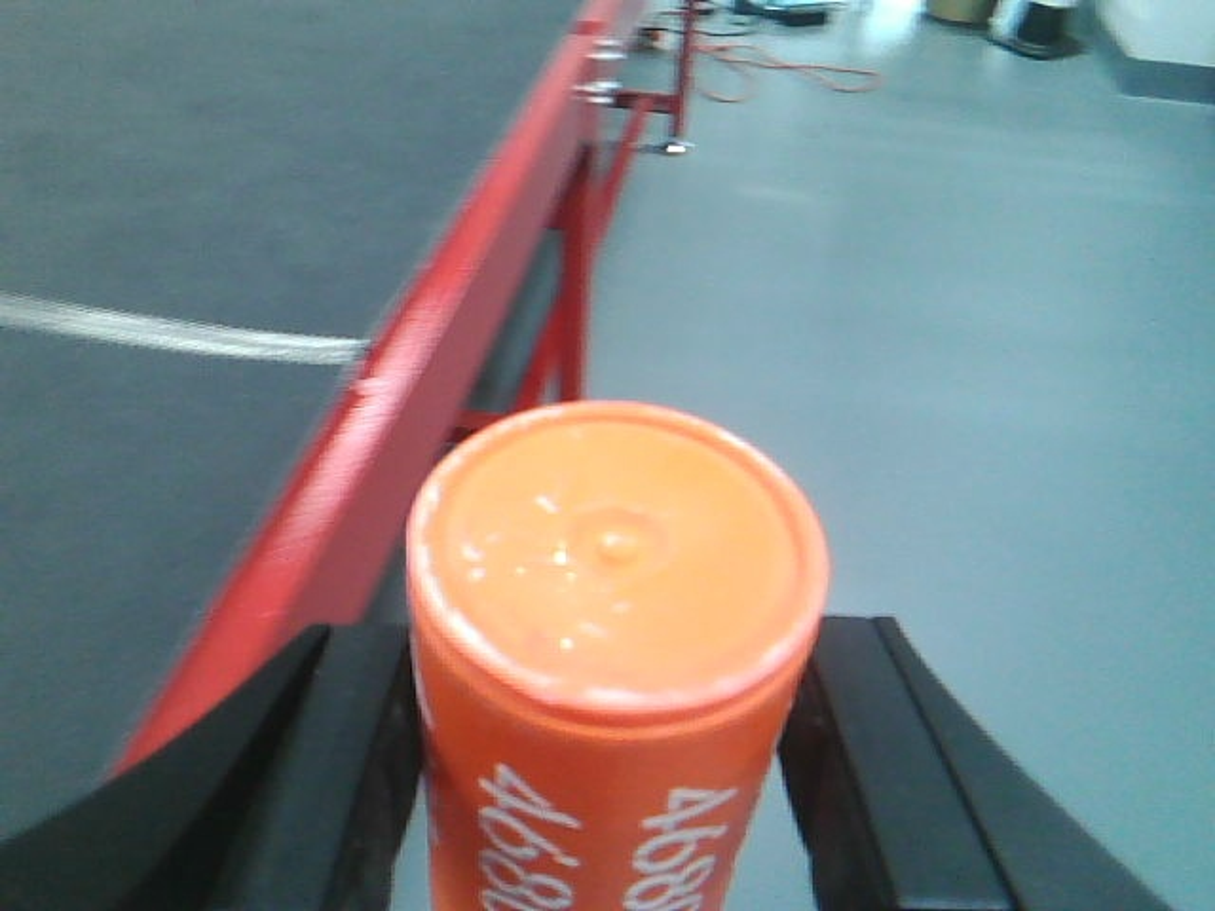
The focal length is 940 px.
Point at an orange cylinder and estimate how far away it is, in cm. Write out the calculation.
Pixel: (617, 648)
Edges: (412, 655), (809, 655)
Size in the image = 809 - 412 = 397 px
Actual size ≈ 4.2 cm
Distance from the camera = focal length * actual size / size in the image = 940 * 4.2 / 397 = 9.9 cm
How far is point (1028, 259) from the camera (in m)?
2.219
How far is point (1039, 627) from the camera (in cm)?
147.1
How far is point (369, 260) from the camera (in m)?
0.679
